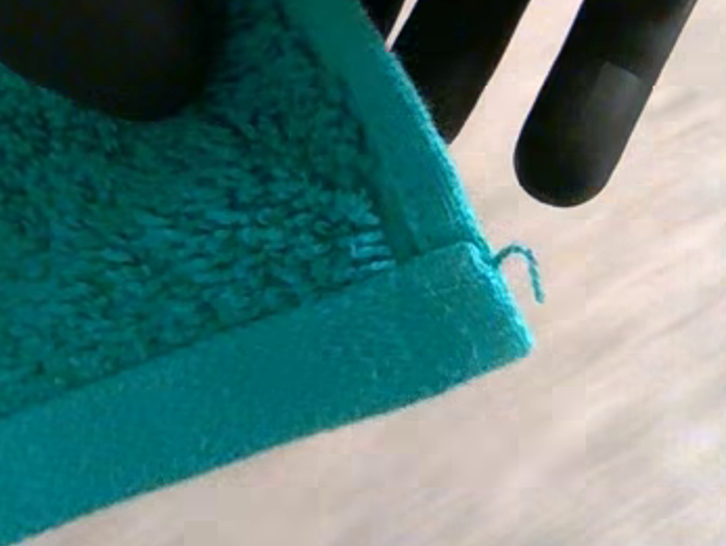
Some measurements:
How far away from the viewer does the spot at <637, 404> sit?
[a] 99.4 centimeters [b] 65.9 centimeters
b
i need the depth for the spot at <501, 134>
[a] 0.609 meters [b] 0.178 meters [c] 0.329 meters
a
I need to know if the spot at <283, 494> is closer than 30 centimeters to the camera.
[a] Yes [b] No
b
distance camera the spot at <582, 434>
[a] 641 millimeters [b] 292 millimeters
a
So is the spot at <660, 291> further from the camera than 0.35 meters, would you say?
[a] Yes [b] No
a
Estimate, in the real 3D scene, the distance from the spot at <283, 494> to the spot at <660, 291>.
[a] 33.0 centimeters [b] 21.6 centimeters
a
